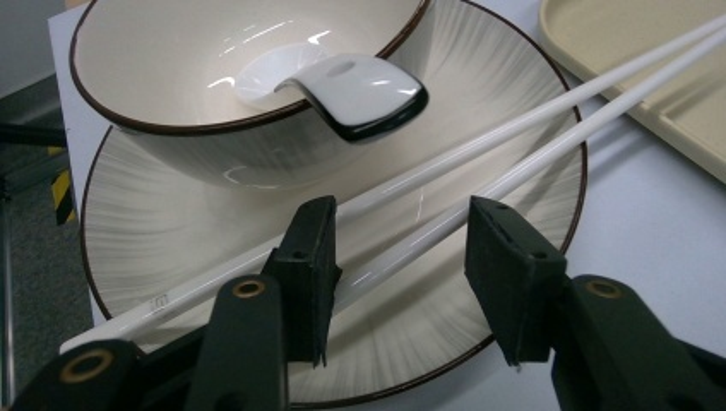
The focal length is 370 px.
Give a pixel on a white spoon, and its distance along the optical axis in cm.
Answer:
[343,81], 7.0 cm

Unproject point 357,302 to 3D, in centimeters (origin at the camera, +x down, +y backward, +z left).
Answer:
(3.4, -13.0, 0.2)

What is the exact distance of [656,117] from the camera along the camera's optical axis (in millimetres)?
142

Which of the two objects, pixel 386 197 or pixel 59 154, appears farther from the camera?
pixel 59 154

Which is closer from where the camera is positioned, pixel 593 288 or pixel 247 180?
pixel 593 288

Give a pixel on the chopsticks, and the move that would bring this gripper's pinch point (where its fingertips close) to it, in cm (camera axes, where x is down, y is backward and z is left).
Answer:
(516, 125), offset (-3.5, -2.1, -4.5)

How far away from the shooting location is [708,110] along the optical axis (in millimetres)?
147

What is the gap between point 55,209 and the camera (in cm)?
100.5

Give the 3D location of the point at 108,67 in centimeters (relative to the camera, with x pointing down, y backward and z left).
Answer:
(-4.4, -11.7, 8.0)

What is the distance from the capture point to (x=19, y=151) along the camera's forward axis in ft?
3.533

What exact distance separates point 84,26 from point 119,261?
0.078 metres

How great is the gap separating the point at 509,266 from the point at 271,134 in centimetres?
6.1

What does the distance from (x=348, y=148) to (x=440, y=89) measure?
82 mm

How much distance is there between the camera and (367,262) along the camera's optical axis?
0.133m

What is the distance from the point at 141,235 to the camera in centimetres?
14.3

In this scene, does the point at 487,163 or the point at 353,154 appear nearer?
the point at 353,154

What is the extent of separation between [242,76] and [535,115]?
0.116m

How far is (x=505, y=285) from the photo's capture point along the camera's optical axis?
0.246 feet

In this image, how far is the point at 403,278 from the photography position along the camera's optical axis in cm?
13.0
